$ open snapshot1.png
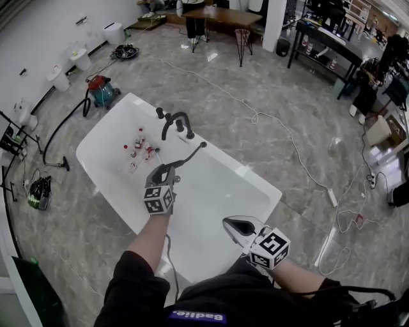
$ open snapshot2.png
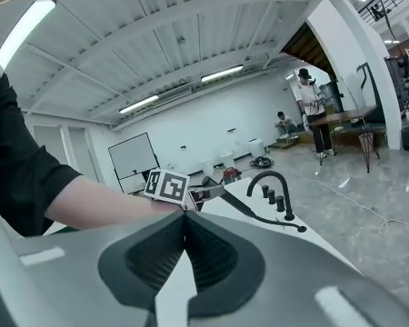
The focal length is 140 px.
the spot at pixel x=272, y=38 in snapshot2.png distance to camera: 2.56 meters
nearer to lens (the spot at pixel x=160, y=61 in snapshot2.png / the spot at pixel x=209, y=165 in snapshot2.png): The spot at pixel x=160, y=61 in snapshot2.png
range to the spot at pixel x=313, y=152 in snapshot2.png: 2.75 meters
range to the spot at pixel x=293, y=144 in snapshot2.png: 3.86 meters
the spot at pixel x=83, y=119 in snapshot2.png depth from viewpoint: 2.73 meters
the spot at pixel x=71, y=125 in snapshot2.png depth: 2.50 meters
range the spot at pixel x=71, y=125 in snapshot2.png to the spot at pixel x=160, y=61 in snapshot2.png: 2.85 meters
